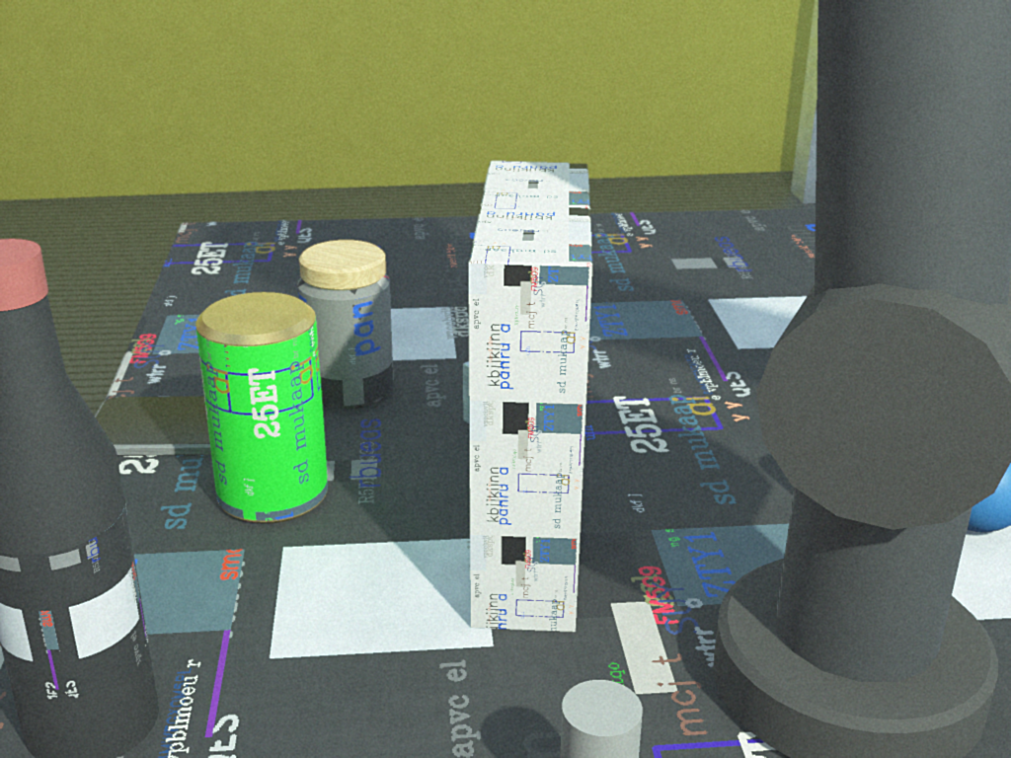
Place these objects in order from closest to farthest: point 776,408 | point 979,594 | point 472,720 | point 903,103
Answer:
point 903,103 < point 776,408 < point 472,720 < point 979,594

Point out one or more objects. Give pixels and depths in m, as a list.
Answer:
- jar (349,321): 0.777 m

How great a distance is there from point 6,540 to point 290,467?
22.1cm

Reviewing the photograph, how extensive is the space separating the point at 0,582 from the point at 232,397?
0.193 metres

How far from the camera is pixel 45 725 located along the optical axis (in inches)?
20.11

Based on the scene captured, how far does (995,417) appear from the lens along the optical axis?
430 millimetres

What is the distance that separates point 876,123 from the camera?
16.60 inches

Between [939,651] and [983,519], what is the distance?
0.484 feet

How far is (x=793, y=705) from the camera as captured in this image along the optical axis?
0.515 meters

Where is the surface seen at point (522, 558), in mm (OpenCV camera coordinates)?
(9, 89, 586)

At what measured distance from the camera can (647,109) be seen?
375.2 cm

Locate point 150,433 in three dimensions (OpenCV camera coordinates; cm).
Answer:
(-23.0, 3.6, 76.5)

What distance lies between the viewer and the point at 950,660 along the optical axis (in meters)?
0.537

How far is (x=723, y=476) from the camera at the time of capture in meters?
0.741

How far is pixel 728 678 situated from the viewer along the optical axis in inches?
21.60

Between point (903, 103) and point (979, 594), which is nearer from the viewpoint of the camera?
point (903, 103)

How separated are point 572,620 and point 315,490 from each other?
182 millimetres

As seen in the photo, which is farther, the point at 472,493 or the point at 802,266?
the point at 802,266
